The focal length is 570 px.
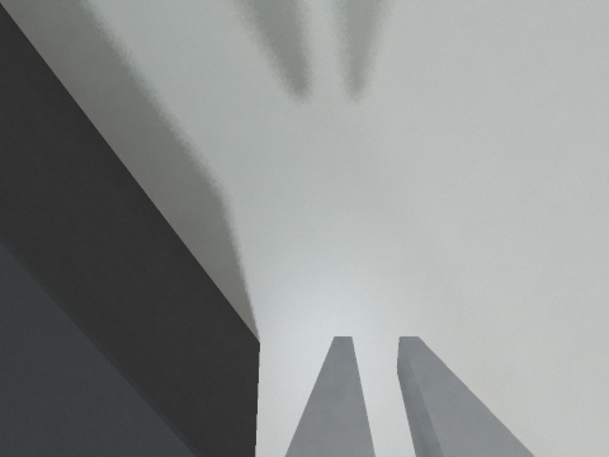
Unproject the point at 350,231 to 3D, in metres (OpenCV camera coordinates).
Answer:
(0.016, 0.001, 0.198)

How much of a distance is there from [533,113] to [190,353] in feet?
0.425

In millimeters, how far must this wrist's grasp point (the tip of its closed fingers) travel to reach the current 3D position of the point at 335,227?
66

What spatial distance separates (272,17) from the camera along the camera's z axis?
0.554ft

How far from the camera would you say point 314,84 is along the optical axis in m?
0.177

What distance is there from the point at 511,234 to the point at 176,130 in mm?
119

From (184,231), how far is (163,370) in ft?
0.210

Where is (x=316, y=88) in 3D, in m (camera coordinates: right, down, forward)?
(0.004, -0.043, 0.178)

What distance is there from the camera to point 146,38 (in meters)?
0.169

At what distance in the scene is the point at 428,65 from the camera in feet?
0.579

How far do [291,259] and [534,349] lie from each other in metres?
0.102

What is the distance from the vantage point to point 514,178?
0.193 m

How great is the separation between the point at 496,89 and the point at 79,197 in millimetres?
128

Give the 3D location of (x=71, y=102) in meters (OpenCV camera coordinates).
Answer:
(-0.070, -0.038, 0.172)

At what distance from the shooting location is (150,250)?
0.169m

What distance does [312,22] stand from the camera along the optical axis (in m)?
0.170

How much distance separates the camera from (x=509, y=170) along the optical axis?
191mm

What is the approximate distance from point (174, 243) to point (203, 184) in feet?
0.070

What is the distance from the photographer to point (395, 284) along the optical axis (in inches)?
8.14
